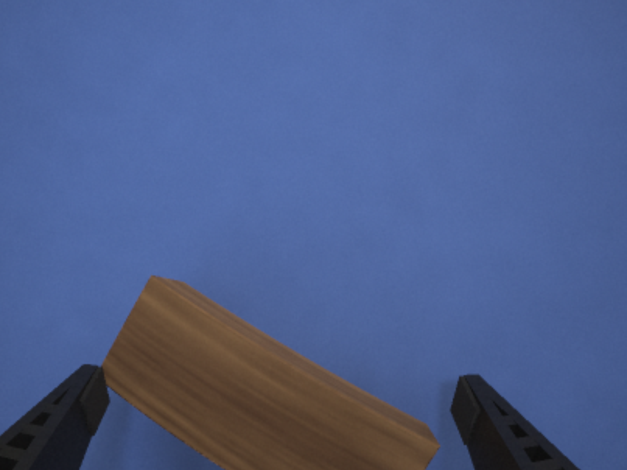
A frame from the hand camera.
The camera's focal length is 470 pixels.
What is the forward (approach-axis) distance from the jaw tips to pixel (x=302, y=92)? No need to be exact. Roughly 6 cm.
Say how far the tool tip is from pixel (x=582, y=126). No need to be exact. 13 cm, roughly.
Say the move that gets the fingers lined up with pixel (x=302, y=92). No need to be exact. Jog 1 cm right and 7 cm up.
